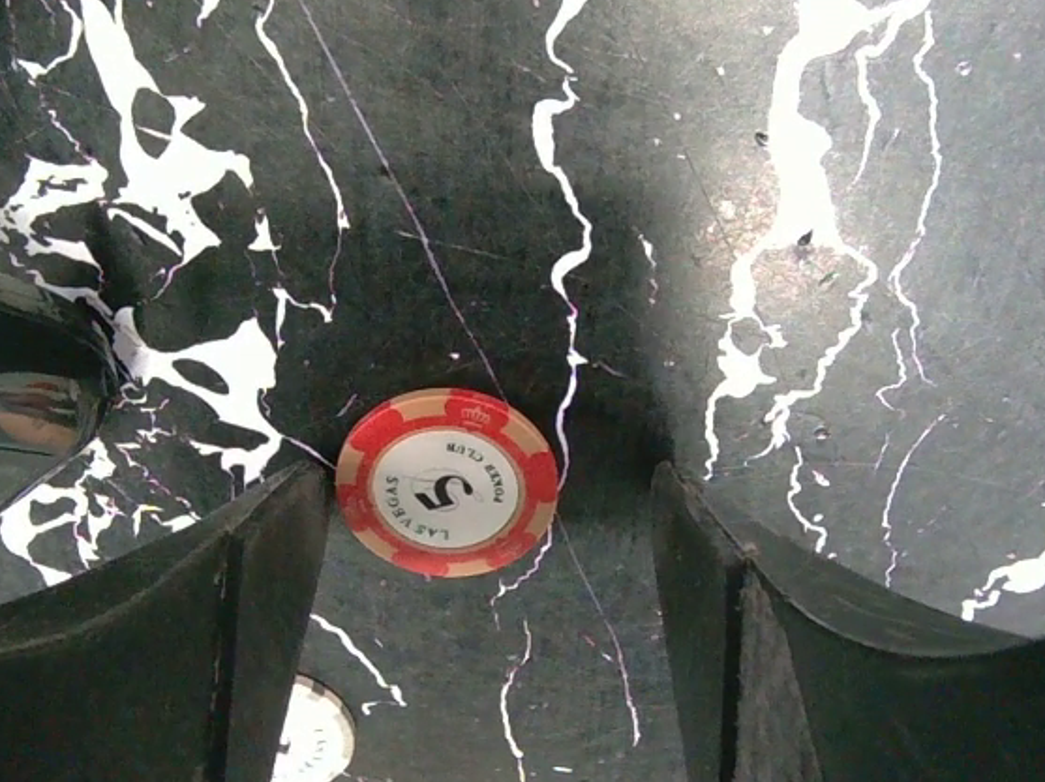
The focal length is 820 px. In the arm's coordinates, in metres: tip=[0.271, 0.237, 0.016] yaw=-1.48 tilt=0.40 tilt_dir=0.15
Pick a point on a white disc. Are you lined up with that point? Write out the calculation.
White disc: at (318, 728)
Spot straight below the gripper: (483, 481)
Offset right in the picture ~ -0.039 m
Offset up in the picture ~ -0.068 m
Picture right, in the arm's axes = (cos(yaw), sin(yaw)) = (cos(-1.48), sin(-1.48)) = (0.091, -0.996)
Picture up, in the arm's axes = (-sin(yaw), cos(yaw)) = (0.996, 0.091)
Move = offset right * picture right + offset up * picture up = -0.039 * (0.091, -0.996) + (-0.068) * (0.996, 0.091) = (-0.071, 0.033) m
Goal = tip + move = (0.271, 0.237) + (-0.071, 0.033) = (0.200, 0.270) m
Distance to move = sqrt((-0.071)**2 + 0.033**2) = 0.078 m
Lined up (within 0.02 m)? 0.078 >= 0.02, so no
